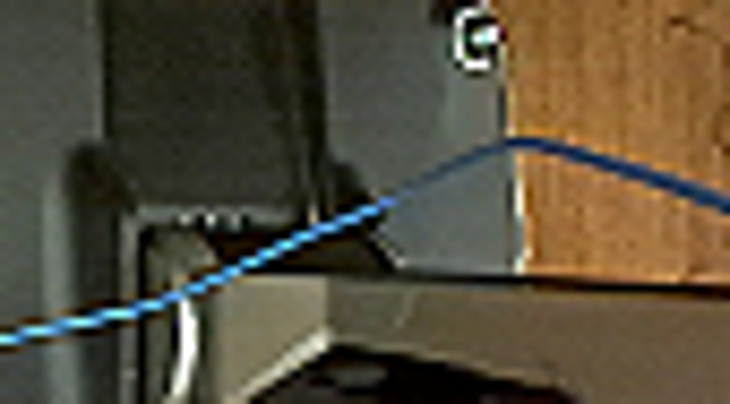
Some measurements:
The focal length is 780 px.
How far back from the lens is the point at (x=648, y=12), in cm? 147.3 cm
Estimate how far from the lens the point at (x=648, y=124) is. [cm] 146.4 cm
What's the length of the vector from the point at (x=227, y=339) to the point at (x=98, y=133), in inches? 6.8 in
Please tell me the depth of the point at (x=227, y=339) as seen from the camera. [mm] 410 mm
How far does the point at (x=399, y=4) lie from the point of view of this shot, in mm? 704 mm
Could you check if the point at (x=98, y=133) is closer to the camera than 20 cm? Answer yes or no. no
